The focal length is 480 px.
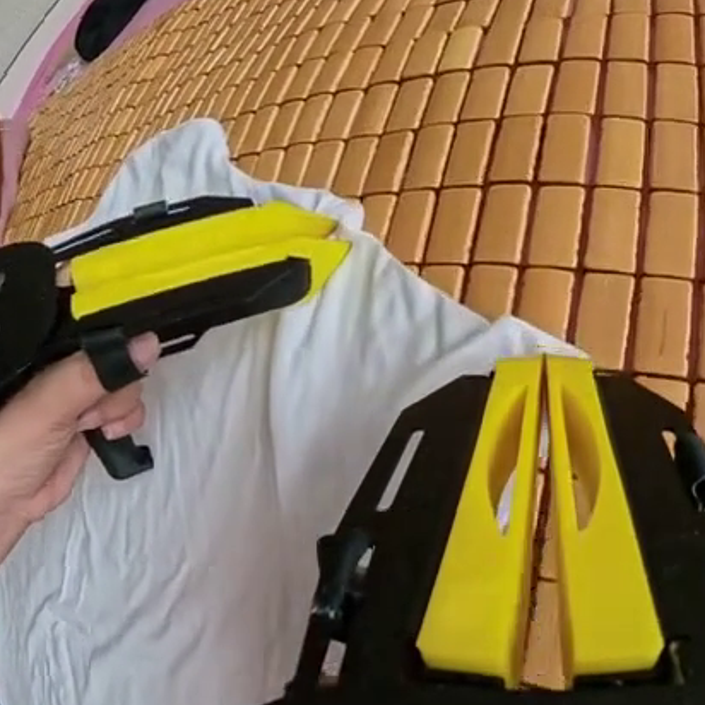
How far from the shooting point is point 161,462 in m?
0.273

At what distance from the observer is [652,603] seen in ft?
0.169

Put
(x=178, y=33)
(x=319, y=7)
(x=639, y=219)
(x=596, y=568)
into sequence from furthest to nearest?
(x=178, y=33) > (x=319, y=7) > (x=639, y=219) > (x=596, y=568)

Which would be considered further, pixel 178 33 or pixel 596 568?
pixel 178 33

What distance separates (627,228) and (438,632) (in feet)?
0.523

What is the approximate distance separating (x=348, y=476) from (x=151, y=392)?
6.28 inches

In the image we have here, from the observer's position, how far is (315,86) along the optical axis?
29.6 centimetres

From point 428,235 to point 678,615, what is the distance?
184 mm

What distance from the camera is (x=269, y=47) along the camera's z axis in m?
0.358

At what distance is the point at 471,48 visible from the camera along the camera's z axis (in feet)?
0.759

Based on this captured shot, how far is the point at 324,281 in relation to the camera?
22.5cm

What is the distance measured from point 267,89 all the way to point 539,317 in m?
0.272

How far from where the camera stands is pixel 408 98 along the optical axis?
245 millimetres

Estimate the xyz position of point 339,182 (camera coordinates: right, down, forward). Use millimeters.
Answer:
(-10, -89, 253)

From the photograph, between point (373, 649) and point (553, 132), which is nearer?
point (373, 649)

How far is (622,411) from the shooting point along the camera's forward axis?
85mm

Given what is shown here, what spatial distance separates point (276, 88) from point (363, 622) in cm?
34.4

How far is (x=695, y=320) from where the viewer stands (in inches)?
5.31

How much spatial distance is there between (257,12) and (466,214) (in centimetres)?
37.8

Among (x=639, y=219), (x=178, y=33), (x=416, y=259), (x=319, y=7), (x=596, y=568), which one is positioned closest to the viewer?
(x=596, y=568)

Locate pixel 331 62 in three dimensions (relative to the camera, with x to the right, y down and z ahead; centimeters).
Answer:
(-2.7, -19.0, 29.8)

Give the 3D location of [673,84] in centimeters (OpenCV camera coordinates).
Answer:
(13.2, -12.5, 16.2)

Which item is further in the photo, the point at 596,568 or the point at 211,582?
the point at 211,582
